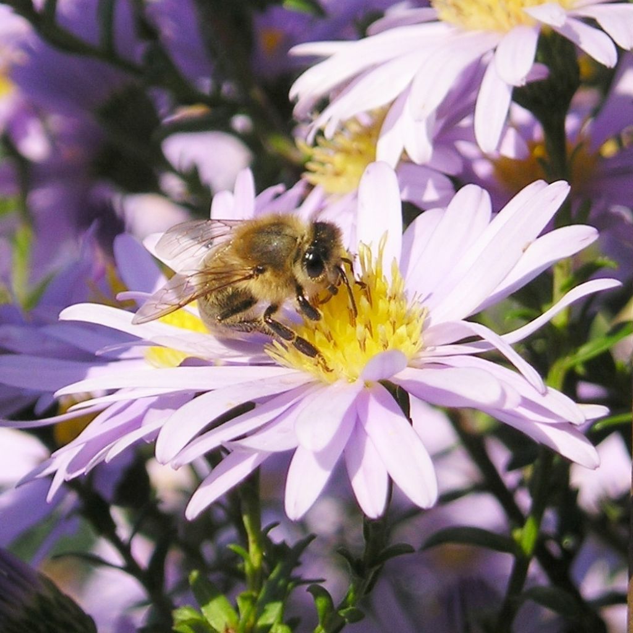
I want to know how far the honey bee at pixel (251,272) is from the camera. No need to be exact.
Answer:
11 cm
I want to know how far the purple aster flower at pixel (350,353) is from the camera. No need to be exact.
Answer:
10 cm
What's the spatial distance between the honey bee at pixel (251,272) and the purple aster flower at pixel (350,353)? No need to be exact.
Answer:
1 cm
